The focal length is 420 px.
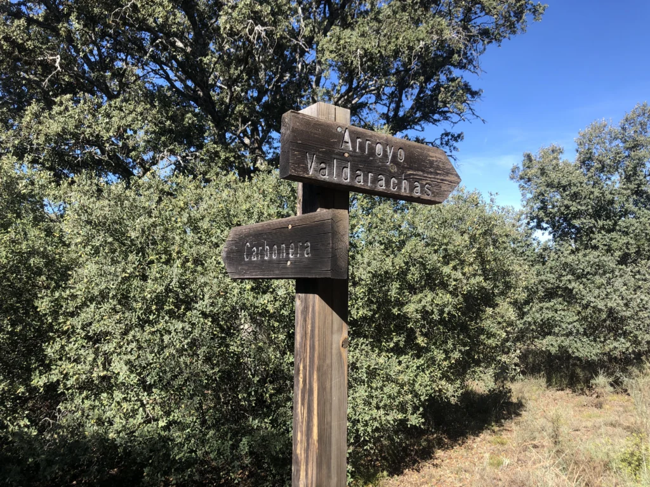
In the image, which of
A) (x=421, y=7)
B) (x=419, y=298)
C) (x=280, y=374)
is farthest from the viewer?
(x=421, y=7)

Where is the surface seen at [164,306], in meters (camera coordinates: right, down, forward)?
(-1.94, 0.76, 5.08)

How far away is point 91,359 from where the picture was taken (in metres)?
4.83

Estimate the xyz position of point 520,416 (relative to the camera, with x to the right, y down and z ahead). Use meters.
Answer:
(3.96, 3.51, 8.51)

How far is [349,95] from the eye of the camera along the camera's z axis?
40.6ft

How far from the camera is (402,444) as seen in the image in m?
6.90

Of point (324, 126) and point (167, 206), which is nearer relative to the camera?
point (324, 126)

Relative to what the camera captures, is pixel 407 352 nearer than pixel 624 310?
Yes

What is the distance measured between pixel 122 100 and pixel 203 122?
6.76 ft

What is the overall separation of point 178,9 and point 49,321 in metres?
8.85

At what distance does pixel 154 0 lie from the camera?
1019 centimetres

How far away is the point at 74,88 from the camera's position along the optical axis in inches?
465

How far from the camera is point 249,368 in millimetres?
5281

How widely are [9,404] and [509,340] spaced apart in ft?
28.7

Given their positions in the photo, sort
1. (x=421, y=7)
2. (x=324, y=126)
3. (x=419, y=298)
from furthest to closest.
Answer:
(x=421, y=7), (x=419, y=298), (x=324, y=126)

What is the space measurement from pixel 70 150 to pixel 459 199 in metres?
9.31

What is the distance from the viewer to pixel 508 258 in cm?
876

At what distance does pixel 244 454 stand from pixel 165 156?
8.27 metres

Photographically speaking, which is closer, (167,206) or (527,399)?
(167,206)

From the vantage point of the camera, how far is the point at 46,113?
32.9ft

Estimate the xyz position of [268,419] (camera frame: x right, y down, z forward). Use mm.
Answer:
(-692, 2146, 5125)

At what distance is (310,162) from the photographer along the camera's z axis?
173cm

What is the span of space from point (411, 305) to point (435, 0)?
10417 mm
